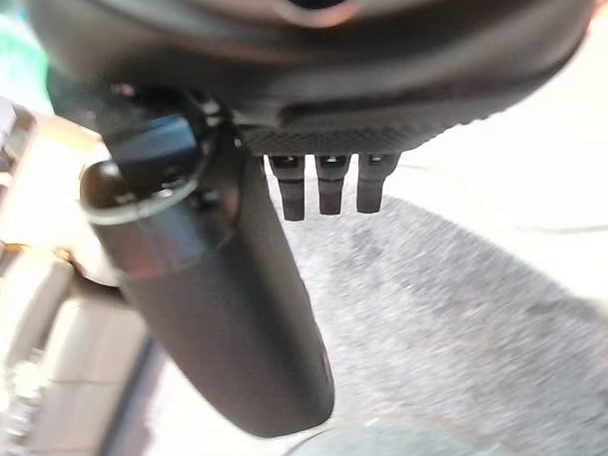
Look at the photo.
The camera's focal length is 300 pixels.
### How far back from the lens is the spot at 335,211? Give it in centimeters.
roughly 17.2 centimeters

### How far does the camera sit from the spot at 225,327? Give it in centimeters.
roughly 7.0 centimeters

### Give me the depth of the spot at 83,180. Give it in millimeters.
roughly 55 millimeters

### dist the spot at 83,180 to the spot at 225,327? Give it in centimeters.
roughly 4.1 centimeters

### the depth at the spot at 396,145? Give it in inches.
roughly 2.8 inches

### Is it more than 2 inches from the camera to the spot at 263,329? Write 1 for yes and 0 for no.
1

